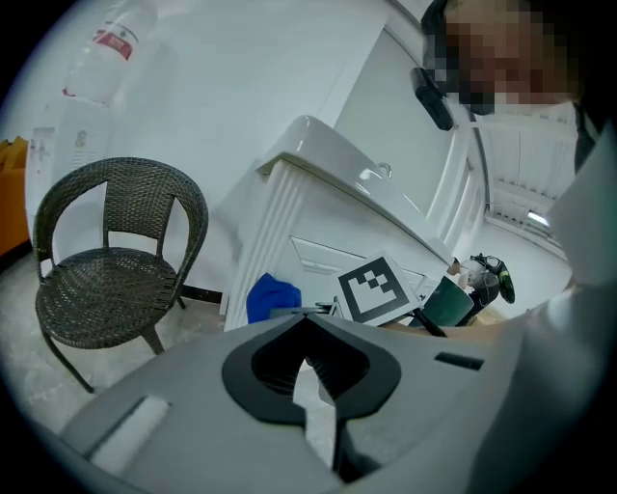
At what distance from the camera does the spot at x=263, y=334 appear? Looks like 0.075 m.
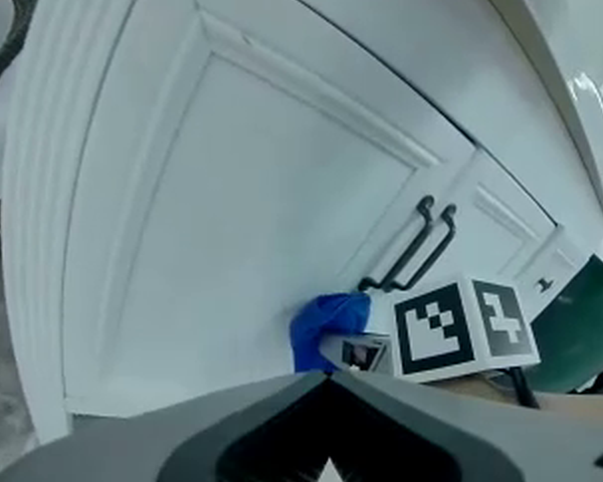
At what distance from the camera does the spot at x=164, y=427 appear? Looks like 0.071 m.
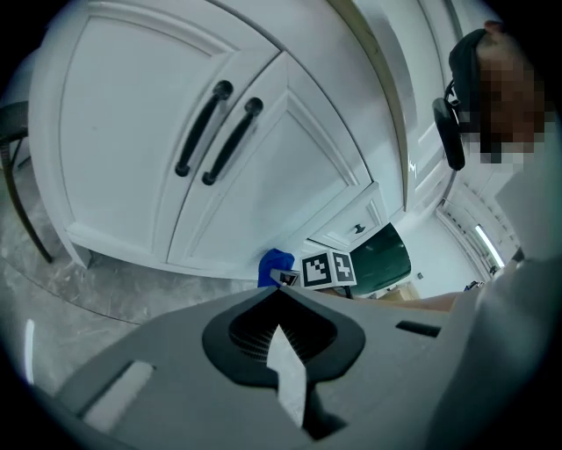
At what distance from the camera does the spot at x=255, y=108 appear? Looks like 0.117 m.
